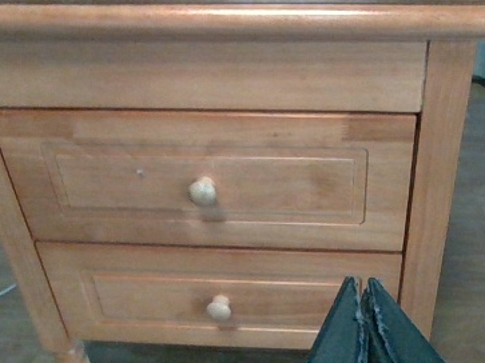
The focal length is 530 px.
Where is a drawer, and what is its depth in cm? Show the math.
Position in the image: (99, 176)
Edges: (9, 174), (408, 183)
Span in pixels = √((408 − 9)² + (183 − 174)²) = 399 px
Physical span ≈ 36.8 cm
Depth = focal length × physical span / span in pixels = 530 × 36.8 / 399 = 48.9 cm
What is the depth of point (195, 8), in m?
0.40
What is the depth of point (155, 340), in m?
0.61
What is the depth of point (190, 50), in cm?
42.1
